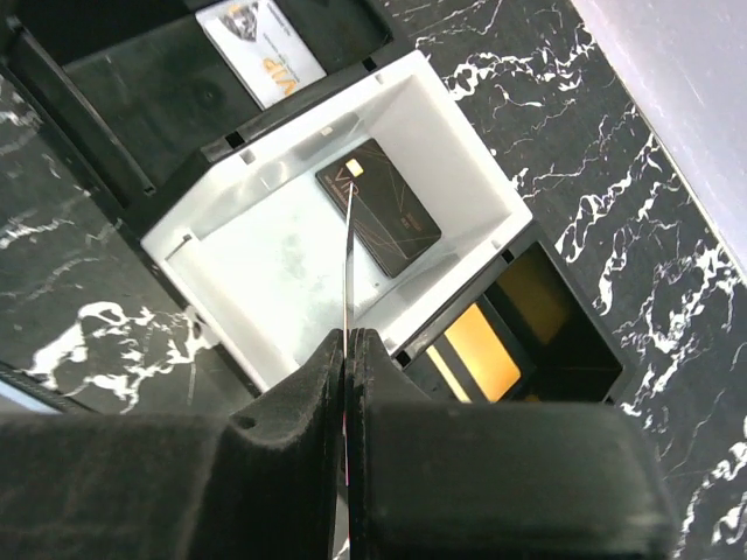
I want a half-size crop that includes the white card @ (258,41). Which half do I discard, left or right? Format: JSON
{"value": "right"}

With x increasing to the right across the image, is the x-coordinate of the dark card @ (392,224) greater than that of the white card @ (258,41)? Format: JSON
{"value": "yes"}

